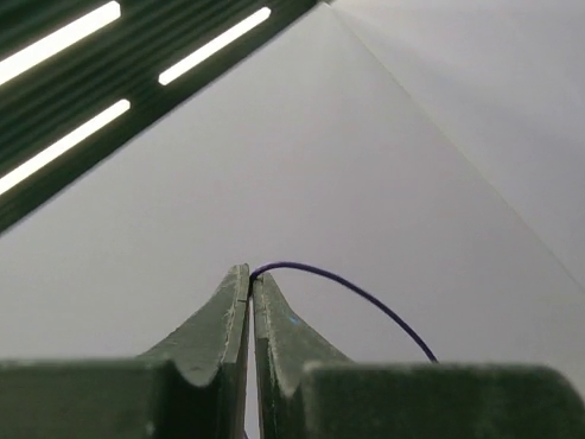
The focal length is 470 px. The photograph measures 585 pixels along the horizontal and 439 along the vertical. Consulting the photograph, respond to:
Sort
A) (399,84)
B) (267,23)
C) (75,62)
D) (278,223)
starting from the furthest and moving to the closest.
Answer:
(267,23), (75,62), (399,84), (278,223)

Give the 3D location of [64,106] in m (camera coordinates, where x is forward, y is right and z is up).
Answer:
(2.674, -1.359, 0.677)

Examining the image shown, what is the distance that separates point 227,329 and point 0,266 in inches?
26.66

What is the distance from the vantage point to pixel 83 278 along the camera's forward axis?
666 mm

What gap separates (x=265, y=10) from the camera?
3.817 metres

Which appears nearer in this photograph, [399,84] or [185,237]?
[185,237]

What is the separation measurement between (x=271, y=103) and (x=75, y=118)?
8.079 feet

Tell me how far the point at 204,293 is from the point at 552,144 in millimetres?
623

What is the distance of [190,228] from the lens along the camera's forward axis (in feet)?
2.417

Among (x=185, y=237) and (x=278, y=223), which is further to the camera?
(x=278, y=223)

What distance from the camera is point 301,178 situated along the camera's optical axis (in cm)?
82.0

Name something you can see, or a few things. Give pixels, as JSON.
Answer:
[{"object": "navy cable", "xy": [350, 285]}]

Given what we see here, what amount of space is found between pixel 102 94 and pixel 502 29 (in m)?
2.710

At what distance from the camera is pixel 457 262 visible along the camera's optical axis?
0.874m

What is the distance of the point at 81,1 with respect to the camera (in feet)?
7.089

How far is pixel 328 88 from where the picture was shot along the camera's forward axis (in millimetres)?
880

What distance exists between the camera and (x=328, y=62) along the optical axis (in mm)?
894

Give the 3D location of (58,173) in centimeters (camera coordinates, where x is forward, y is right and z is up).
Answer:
(319.3, -166.7, 32.6)
